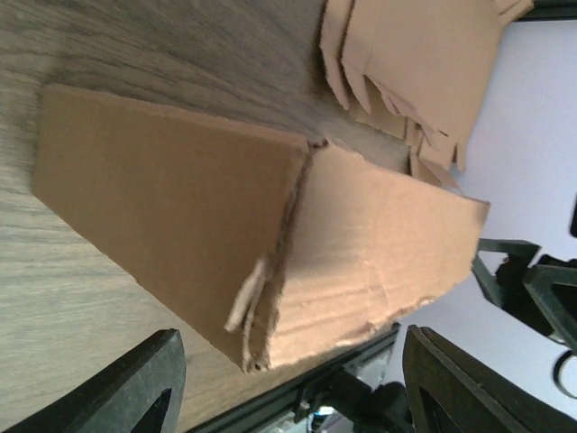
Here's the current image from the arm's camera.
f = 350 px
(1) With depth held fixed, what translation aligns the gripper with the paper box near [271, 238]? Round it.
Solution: 0 inches to the left and 1 inch up should do it.
